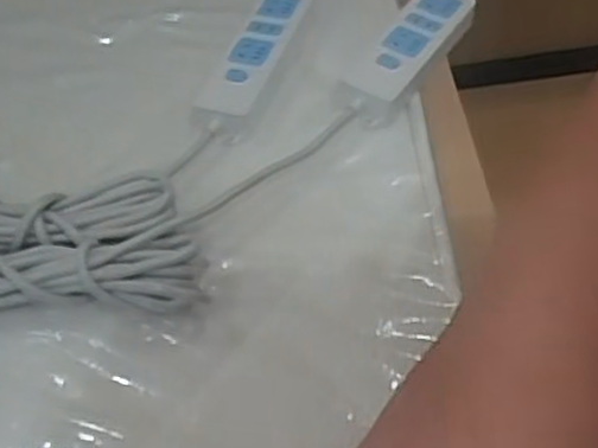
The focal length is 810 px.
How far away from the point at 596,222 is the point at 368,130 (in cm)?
41.1

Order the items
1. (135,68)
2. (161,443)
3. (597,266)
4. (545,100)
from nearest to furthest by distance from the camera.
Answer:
1. (597,266)
2. (161,443)
3. (135,68)
4. (545,100)

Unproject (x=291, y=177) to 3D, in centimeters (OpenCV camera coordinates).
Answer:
(-0.6, -3.7, 63.5)

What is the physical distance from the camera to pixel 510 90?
1.338 metres

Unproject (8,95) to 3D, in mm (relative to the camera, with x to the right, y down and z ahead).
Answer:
(-269, -119, 734)

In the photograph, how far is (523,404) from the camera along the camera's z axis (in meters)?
0.257

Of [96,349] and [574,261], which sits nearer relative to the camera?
[574,261]

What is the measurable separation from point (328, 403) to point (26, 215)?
0.845 ft

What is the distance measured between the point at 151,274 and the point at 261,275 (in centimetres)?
8.3

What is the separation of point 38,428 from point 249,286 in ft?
0.558

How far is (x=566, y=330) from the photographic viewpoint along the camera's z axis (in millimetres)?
264

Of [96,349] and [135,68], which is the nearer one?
[96,349]

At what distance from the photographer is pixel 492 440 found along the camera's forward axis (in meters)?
0.254

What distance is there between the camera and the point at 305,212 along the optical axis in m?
0.623

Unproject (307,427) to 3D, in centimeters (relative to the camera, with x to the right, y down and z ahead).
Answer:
(0.5, 13.2, 54.0)

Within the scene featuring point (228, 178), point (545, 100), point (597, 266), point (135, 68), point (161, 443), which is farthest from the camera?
point (545, 100)

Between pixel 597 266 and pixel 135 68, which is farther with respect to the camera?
pixel 135 68

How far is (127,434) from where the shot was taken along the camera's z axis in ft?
1.722

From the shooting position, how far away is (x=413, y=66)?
2.247ft

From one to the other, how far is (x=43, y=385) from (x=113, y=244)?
0.348ft

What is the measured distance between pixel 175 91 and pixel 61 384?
0.268 metres

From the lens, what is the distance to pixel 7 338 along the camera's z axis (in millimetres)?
575

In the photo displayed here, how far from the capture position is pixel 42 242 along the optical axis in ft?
1.923
